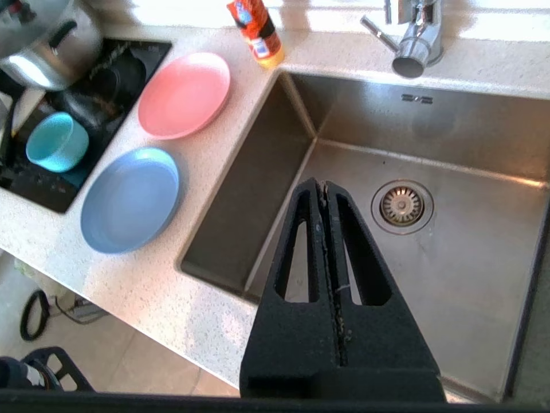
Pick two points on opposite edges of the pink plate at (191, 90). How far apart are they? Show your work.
Physical span ≈ 19.7 cm
Endpoints: (147, 131), (224, 60)
Span in pixels = √((224 - 147)² + (131 - 60)²) = 105 px
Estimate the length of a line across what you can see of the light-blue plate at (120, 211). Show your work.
Physical span ≈ 19.5 cm
Endpoints: (87, 242), (174, 162)
Span in pixels = √((174 - 87)² + (242 - 162)²) = 118 px
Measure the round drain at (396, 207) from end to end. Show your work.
Physical span ≈ 11.1 cm
Endpoints: (372, 207), (433, 207)
Span in pixels = 433 - 372 = 61 px
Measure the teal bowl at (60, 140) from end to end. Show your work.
Physical span ≈ 10.7 cm
Endpoints: (39, 165), (77, 122)
Span in pixels = √((77 - 39)² + (165 - 122)²) = 57 px
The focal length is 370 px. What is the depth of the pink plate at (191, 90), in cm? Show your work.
Depth = focal length · physical span / span in pixels = 370 · 19.7 / 105 = 69.4 cm
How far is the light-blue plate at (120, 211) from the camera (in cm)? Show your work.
Depth = focal length · physical span / span in pixels = 370 · 19.5 / 118 = 61.1 cm
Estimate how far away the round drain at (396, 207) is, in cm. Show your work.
Depth = focal length · physical span / span in pixels = 370 · 11.1 / 61 = 67.3 cm
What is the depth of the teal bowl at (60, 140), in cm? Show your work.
Depth = focal length · physical span / span in pixels = 370 · 10.7 / 57 = 69.5 cm
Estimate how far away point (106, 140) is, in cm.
74.3
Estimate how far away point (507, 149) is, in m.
0.59
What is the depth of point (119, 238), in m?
0.62
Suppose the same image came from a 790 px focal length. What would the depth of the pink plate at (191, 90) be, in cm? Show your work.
Depth = focal length · physical span / span in pixels = 790 · 19.7 / 105 = 148.2 cm
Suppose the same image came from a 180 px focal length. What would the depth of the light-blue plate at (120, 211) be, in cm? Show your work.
Depth = focal length · physical span / span in pixels = 180 · 19.5 / 118 = 29.7 cm
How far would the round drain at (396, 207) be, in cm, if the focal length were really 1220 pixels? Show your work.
Depth = focal length · physical span / span in pixels = 1220 · 11.1 / 61 = 222.0 cm
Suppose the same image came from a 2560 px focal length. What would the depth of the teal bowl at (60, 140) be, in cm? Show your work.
Depth = focal length · physical span / span in pixels = 2560 · 10.7 / 57 = 480.6 cm
